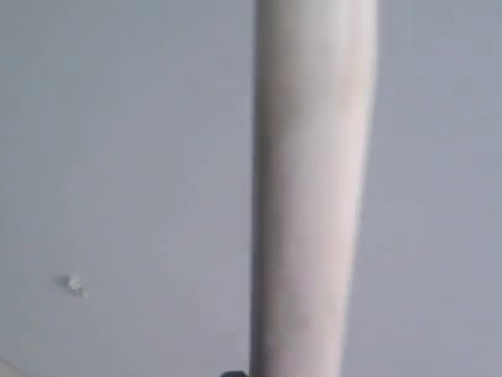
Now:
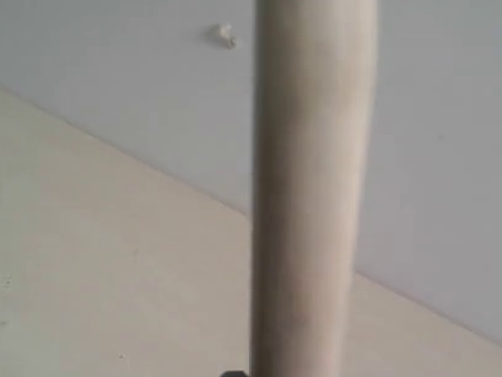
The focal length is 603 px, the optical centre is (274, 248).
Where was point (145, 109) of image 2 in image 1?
[21, 337]
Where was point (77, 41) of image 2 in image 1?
out of view
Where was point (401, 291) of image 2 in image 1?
out of view
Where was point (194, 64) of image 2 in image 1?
[54, 309]
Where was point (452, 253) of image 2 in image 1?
out of view
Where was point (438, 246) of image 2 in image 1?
out of view
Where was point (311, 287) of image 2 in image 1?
moved
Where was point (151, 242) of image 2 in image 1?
out of view
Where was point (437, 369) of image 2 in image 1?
out of view
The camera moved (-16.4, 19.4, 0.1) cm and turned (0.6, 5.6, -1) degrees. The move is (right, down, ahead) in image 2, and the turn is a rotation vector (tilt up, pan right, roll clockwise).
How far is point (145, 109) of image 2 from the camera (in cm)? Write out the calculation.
In image 1: (21, 337)
Lens distortion: small
With the camera's turn undone = (21, 337) rotated by (-0.6, -5.6, 1) degrees = (-54, 343)
Parallax in y = 343 - 109 = 234 px
Pixels from centre = 343 - 248 = 95 px
Depth = (focal length * move down - pixels from centre * move ahead) / parallax = (603 * 19.4 - 95 * 0.1) / 234 = (11698.2 - 9.5) / 234 = 11688.7 / 234 = 50.0 cm
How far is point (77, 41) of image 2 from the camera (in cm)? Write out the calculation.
In image 1: out of view, so can't triangulate
Estimated depth ≈ 50.1 cm
